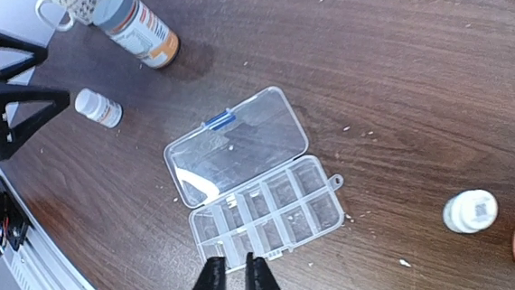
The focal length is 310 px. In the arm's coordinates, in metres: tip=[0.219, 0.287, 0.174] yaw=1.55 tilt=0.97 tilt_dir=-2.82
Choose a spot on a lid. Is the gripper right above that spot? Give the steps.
Lid: at (231, 147)
Where the gripper would land: (323, 253)
Gap right in the image ≈ -0.076 m
Gap up in the image ≈ 0.103 m
Image right, in the arm's axes = (cos(yaw), sin(yaw)) = (cos(1.55), sin(1.55)) = (0.021, 1.000)
Image up, in the arm's axes = (-sin(yaw), cos(yaw)) = (-1.000, 0.021)
Move = gap right × image right + gap up × image up = -0.076 × (0.021, 1.000) + 0.103 × (-1.000, 0.021) = (-0.105, -0.074) m
Goal = tip + move = (0.219, 0.287) + (-0.105, -0.074) = (0.114, 0.213) m
Length of the move = √((-0.105)² + (-0.074)²) = 0.128 m
Lined up (within 0.02 m)? 0.128 ≥ 0.02, so no
